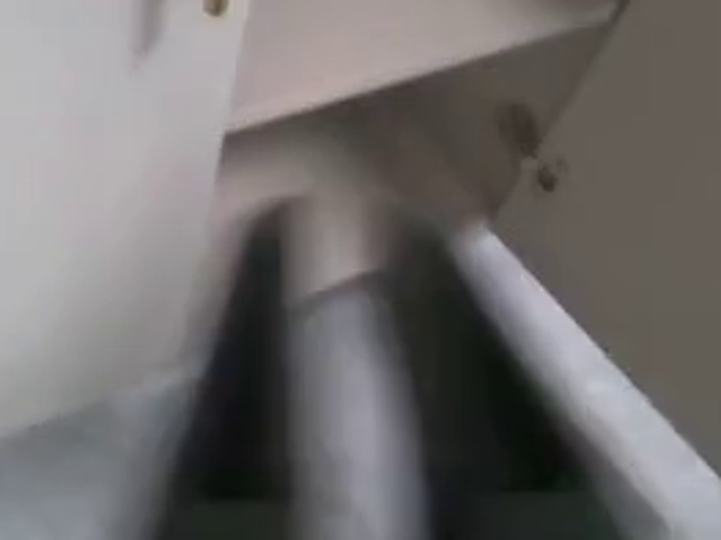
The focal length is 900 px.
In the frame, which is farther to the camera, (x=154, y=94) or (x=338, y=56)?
(x=338, y=56)

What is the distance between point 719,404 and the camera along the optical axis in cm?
84.4

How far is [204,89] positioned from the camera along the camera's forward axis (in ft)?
1.577

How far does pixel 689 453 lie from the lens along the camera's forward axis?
983 millimetres

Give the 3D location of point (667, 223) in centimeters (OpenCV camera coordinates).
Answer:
(25.8, -4.0, 78.5)

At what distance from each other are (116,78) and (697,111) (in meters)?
0.478

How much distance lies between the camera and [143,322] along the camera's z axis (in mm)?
671

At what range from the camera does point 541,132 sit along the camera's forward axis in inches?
33.54

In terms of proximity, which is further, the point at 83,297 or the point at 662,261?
the point at 662,261

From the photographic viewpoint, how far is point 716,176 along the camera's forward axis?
2.403 ft

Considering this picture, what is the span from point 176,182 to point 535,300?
0.561m

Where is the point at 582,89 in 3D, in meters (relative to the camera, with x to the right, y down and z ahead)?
(0.188, -0.156, 0.788)

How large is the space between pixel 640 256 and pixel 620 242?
0.020 metres

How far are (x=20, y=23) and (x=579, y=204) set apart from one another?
1.930ft

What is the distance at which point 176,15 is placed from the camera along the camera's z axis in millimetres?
420

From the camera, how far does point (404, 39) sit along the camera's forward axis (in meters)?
0.664

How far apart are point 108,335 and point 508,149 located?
44.2cm

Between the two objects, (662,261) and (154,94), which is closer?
(154,94)

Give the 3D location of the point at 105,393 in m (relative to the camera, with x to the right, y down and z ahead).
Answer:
(-0.218, 0.105, 0.744)

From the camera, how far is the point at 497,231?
94.0 cm

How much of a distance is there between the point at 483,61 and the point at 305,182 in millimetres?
210
